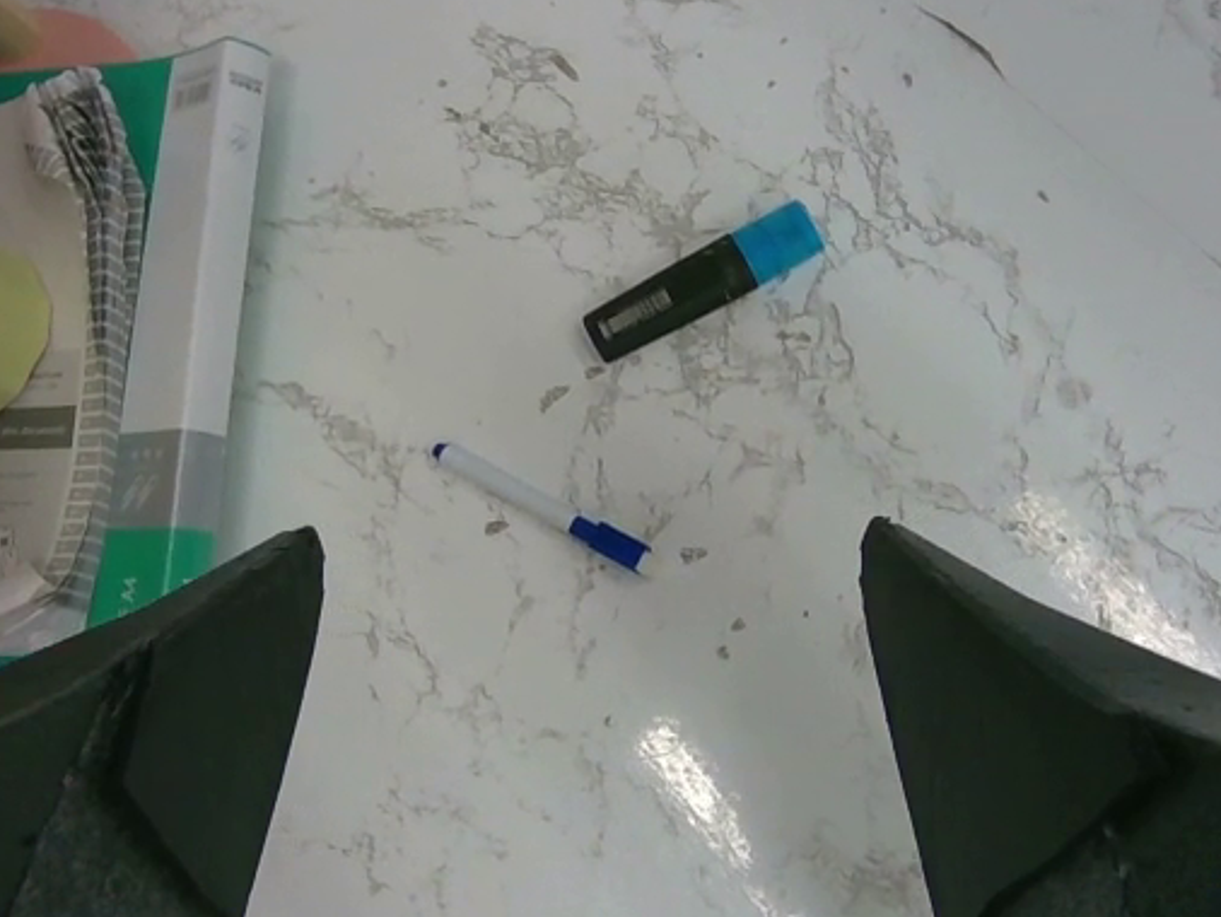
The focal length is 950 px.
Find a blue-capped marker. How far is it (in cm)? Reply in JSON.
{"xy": [618, 546], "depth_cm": 38.4}
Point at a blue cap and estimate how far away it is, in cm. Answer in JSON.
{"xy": [780, 242], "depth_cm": 39.8}
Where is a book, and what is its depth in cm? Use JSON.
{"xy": [189, 109], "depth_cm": 44.0}
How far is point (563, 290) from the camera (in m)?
0.427
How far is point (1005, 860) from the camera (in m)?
0.097
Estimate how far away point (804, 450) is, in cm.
39.2
